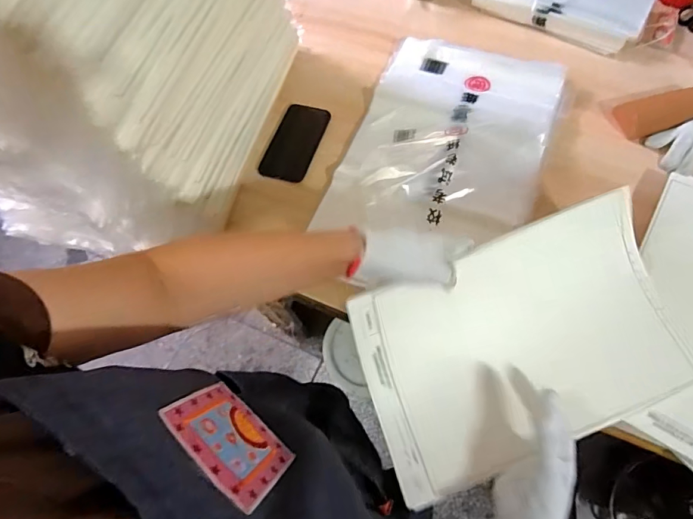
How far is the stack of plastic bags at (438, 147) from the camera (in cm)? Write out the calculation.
Opposite edges: (487, 51), (373, 286)
True span ~ 41.4 cm
Span in pixels = sqrt((487 - 373)**2 + (286 - 51)**2) = 261 px
Focal length ~ 440 px
Depth = focal length * true span / span in pixels = 440 * 41.4 / 261 = 69.8 cm
